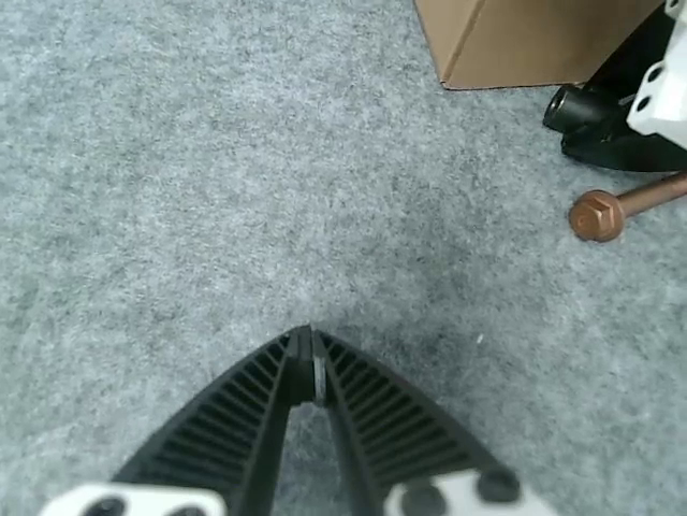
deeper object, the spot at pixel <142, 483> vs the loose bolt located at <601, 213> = loose bolt located at <601, 213>
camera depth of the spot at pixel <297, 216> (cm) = 18.1
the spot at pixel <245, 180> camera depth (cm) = 18.4
